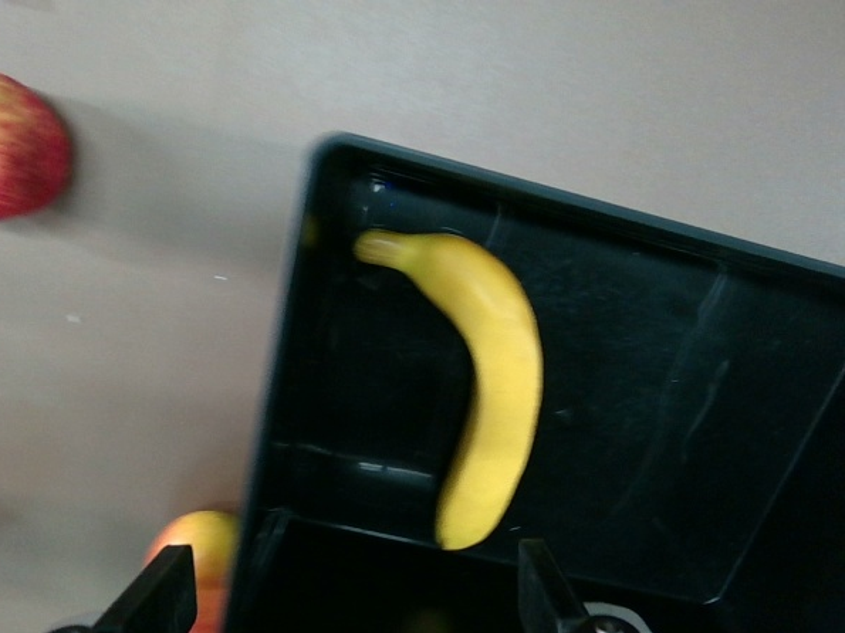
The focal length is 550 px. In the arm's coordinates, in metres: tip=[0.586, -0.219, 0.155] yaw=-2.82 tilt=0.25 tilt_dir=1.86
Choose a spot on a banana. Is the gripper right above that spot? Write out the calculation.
Banana: pixel (458, 276)
Spot straight below the gripper: (379, 361)
Gap right in the picture ≈ 0.041 m
Gap up in the picture ≈ 0.057 m
Picture right, in the arm's axes = (cos(yaw), sin(yaw)) = (cos(-2.82), sin(-2.82)) = (-0.949, -0.316)
Picture up, in the arm's axes = (-sin(yaw), cos(yaw)) = (0.316, -0.949)
Move = gap right × picture right + gap up × picture up = 0.041 × (-0.949, -0.316) + 0.057 × (0.316, -0.949) = (-0.021, -0.067) m
Target = tip + move = (0.586, -0.219) + (-0.021, -0.067) = (0.565, -0.286) m
Length of the move = √((-0.021)² + (-0.067)²) = 0.070 m
Lined up (within 0.02 m)? 0.070 ≥ 0.02, so no
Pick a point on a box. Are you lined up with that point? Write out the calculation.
Box: pixel (682, 486)
Spot straight below the gripper: (379, 361)
Gap right in the picture ≈ 0.188 m
Gap up in the picture ≈ -0.086 m
Picture right, in the arm's axes = (cos(yaw), sin(yaw)) = (cos(-2.82), sin(-2.82)) = (-0.949, -0.316)
Picture up, in the arm's axes = (-sin(yaw), cos(yaw)) = (0.316, -0.949)
Move = gap right × picture right + gap up × picture up = 0.188 × (-0.949, -0.316) + (-0.086) × (0.316, -0.949) = (-0.206, 0.022) m
Target = tip + move = (0.586, -0.219) + (-0.206, 0.022) = (0.380, -0.197) m
Length of the move = √((-0.206)² + 0.022²) = 0.207 m
Lined up (within 0.02 m)? 0.207 ≥ 0.02, so no
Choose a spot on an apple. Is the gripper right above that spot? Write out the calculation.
Apple: pixel (3, 145)
Spot straight below the gripper: (379, 361)
Gap right in the picture ≈ -0.153 m
Gap up in the picture ≈ 0.120 m
Picture right, in the arm's axes = (cos(yaw), sin(yaw)) = (cos(-2.82), sin(-2.82)) = (-0.949, -0.316)
Picture up, in the arm's axes = (-sin(yaw), cos(yaw)) = (0.316, -0.949)
Move = gap right × picture right + gap up × picture up = -0.153 × (-0.949, -0.316) + 0.120 × (0.316, -0.949) = (0.183, -0.066) m
Target = tip + move = (0.586, -0.219) + (0.183, -0.066) = (0.769, -0.285) m
Length of the move = √(0.183² + (-0.066)²) = 0.195 m
Lined up (within 0.02 m)? 0.195 ≥ 0.02, so no
